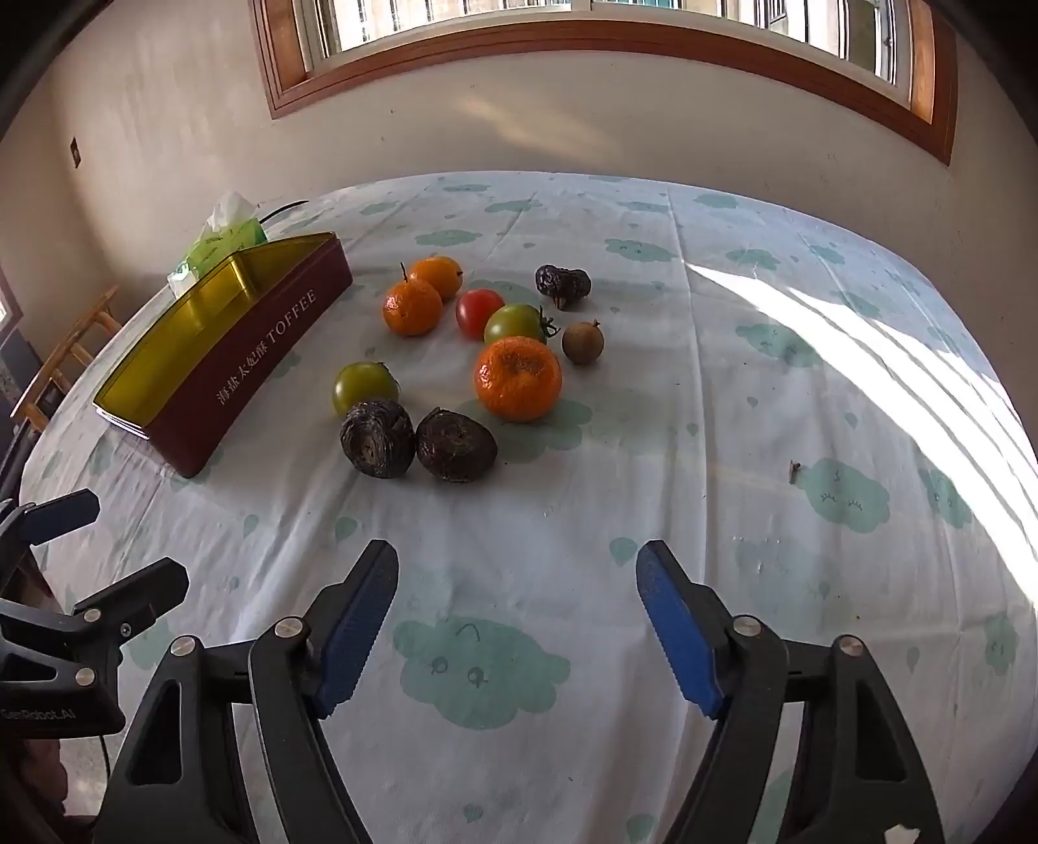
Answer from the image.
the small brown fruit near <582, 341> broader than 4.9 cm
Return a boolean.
False
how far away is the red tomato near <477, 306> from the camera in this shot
Approximately 23 cm
